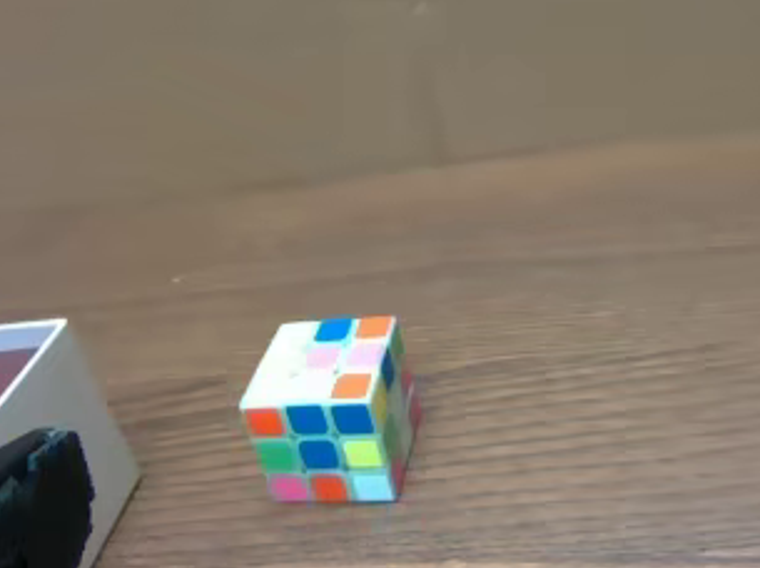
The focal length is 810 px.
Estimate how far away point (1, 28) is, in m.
0.626
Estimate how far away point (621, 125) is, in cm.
61.3
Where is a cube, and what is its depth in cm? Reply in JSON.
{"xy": [330, 409], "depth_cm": 32.1}
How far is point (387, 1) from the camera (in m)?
0.589
